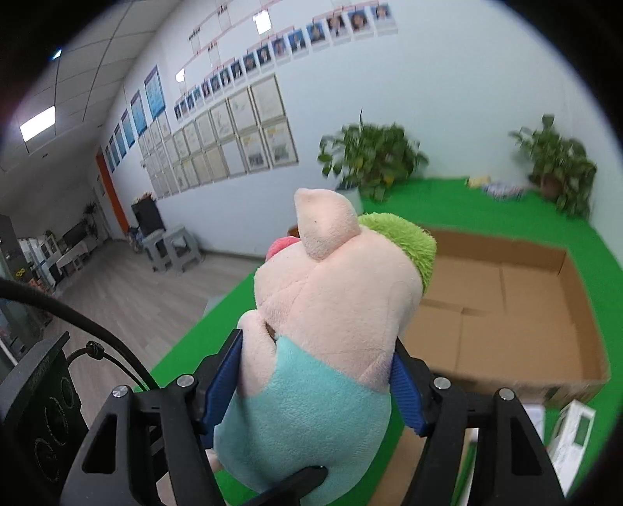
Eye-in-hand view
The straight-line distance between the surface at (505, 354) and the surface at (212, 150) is 2.20 m.
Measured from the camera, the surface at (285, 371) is 0.09 m away.
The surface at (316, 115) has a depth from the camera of 1.19 m.
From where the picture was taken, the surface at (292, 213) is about 1.72 m away.
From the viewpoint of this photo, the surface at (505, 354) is 0.27 m away.
